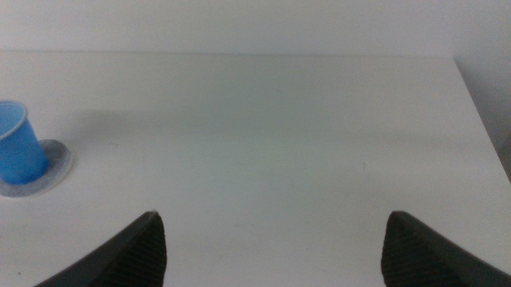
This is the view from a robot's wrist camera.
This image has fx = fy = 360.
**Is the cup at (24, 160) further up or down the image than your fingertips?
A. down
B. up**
B

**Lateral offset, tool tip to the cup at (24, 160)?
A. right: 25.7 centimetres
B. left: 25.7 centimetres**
B

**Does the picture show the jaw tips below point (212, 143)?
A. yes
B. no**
A

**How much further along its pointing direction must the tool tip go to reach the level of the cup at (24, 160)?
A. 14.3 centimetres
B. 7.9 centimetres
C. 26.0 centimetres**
C

